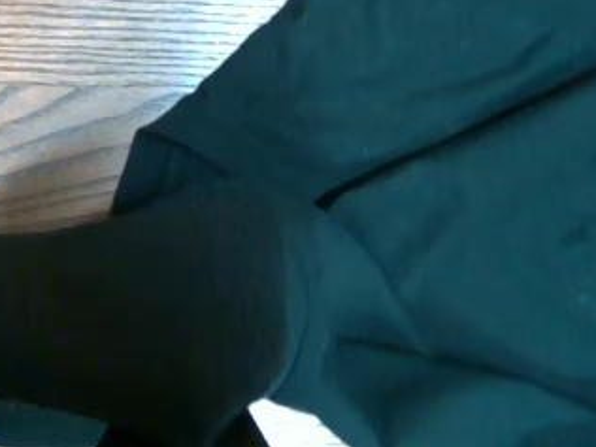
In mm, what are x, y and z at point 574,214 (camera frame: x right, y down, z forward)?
(139, -6, 344)

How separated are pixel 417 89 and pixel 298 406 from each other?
0.173 metres

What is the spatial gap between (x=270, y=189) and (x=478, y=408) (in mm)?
152

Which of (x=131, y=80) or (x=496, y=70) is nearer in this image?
(x=131, y=80)

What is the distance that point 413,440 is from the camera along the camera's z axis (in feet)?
1.067

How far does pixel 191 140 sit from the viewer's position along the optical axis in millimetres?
301

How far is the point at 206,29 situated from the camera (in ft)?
0.985

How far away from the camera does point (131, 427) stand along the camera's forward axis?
7.2cm

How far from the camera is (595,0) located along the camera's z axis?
33.4cm

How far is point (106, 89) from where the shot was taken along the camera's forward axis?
29.3 centimetres

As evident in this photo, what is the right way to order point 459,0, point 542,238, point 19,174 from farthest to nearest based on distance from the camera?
point 542,238 > point 459,0 > point 19,174

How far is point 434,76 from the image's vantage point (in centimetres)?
32.4

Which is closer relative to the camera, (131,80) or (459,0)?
(131,80)

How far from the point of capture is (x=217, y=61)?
0.303 metres

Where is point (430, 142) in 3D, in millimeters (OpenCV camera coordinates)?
(67, -43, 331)

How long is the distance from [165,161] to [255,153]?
46 mm

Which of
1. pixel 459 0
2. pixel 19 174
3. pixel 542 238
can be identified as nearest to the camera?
pixel 19 174

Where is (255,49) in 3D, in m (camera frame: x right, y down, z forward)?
(-0.022, -0.087, 0.304)

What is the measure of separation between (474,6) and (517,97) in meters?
0.052

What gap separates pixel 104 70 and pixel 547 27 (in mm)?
227

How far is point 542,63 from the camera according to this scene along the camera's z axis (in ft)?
1.099

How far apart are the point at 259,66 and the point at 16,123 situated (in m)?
0.125
